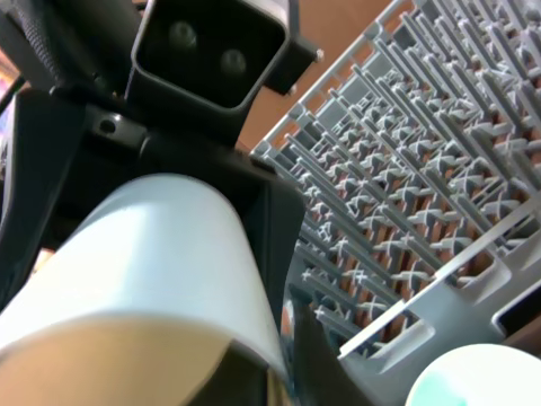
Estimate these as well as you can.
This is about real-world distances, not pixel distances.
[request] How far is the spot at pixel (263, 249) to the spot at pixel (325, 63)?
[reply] 662 mm
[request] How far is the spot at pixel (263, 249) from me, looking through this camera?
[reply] 131 mm
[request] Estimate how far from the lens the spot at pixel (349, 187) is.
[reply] 551 mm
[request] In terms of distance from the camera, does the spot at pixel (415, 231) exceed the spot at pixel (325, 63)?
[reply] no
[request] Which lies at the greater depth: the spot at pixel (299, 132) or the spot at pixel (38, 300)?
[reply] the spot at pixel (299, 132)
